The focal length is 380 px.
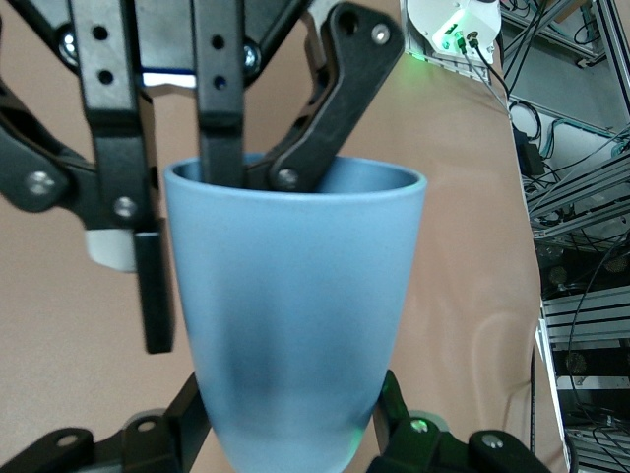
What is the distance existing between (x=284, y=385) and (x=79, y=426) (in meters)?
0.405

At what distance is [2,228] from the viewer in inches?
16.44

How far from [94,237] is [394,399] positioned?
0.106 meters

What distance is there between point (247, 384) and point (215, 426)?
3.2cm

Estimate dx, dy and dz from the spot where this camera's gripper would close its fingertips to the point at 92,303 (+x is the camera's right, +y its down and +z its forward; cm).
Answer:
(-24.5, 0.8, 26.4)

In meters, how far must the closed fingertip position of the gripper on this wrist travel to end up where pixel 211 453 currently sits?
0.337

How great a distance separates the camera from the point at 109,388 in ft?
1.346

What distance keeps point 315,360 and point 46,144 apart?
9.4 cm

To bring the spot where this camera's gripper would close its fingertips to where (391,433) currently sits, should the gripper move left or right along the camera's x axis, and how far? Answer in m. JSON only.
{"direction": "right", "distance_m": 0.033}

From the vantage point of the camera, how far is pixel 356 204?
0.267 ft

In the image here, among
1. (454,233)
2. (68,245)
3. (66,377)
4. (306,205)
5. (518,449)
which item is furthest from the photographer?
(454,233)

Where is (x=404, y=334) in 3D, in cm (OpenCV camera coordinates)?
(12.8, 14.0, 56.9)

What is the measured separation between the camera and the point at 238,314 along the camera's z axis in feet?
0.300

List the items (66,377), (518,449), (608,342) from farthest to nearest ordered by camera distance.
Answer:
(608,342), (66,377), (518,449)

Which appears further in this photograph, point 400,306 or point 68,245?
point 68,245

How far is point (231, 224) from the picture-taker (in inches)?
3.22

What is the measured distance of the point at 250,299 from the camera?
0.291 ft

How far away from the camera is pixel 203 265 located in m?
0.090

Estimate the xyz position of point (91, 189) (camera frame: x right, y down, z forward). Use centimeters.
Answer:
(-5.9, -1.3, 9.9)

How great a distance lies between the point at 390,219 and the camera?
8.7 centimetres

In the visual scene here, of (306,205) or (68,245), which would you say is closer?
(306,205)

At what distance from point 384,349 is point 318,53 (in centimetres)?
8.6

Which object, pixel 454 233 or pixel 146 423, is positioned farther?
pixel 454 233

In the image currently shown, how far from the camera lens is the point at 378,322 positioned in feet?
0.329

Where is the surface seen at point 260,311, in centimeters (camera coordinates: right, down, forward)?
(-1.4, 1.7, 9.0)

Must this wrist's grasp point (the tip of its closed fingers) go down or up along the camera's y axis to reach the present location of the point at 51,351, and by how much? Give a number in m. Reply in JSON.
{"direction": "down", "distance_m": 0.055}
